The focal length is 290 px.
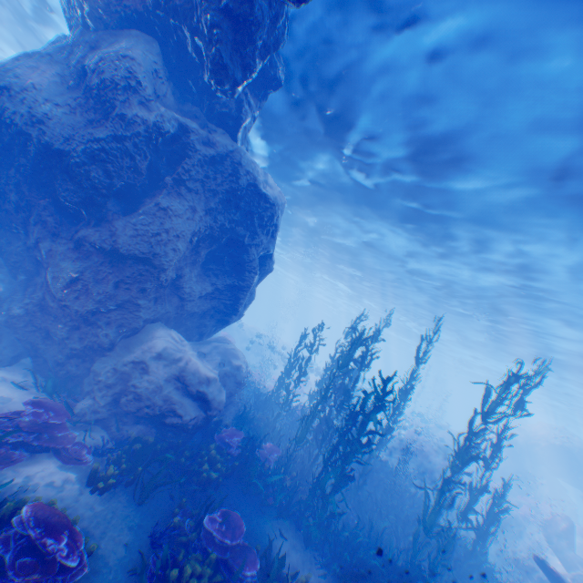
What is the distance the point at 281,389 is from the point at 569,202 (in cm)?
2151

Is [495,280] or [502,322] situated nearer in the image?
[495,280]

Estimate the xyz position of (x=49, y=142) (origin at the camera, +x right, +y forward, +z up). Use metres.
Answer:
(-6.37, 7.68, 3.92)

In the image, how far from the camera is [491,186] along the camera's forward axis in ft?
32.2

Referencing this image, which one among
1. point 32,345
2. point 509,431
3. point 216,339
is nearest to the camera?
point 32,345

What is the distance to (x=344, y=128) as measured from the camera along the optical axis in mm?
10898

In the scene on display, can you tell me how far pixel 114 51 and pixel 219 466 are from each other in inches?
469

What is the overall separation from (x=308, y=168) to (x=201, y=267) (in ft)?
25.6

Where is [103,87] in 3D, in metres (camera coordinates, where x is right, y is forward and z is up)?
(-5.05, 7.83, 5.47)

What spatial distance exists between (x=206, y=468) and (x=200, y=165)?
29.6 feet

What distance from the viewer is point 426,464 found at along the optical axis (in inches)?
1001

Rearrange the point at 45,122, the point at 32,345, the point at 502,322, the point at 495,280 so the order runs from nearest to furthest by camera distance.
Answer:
the point at 45,122 → the point at 32,345 → the point at 495,280 → the point at 502,322

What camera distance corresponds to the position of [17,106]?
7617 mm

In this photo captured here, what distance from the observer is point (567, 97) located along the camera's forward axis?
6426mm

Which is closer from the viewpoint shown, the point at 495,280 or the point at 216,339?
the point at 216,339

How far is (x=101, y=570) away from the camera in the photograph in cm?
516

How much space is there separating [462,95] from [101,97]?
378 inches

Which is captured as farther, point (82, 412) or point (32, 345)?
point (32, 345)

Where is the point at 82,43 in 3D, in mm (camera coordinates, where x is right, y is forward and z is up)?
(-5934, 8273, 7045)

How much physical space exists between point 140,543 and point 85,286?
21.1ft

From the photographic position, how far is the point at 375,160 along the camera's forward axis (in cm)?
1166

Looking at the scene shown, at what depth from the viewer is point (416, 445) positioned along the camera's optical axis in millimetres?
26906

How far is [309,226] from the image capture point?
2284cm
